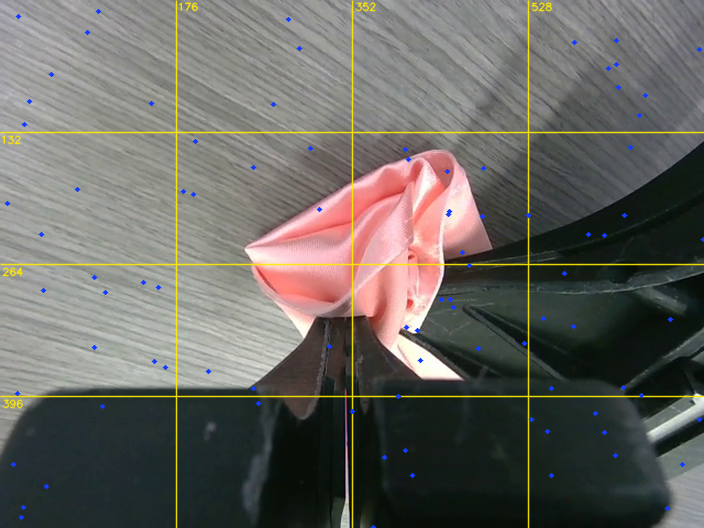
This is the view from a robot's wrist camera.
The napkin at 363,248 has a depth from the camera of 5.2 inches.
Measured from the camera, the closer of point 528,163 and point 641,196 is point 641,196.
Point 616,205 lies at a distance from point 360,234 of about 3.2 inches.
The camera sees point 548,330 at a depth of 5.4 inches.
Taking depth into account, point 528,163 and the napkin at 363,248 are 3.0 inches apart.
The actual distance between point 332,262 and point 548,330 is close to 2.9 inches.
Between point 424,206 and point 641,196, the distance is 2.6 inches.
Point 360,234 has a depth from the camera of 5.2 inches.
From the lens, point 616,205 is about 5.3 inches away.
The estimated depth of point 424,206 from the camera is 5.4 inches.
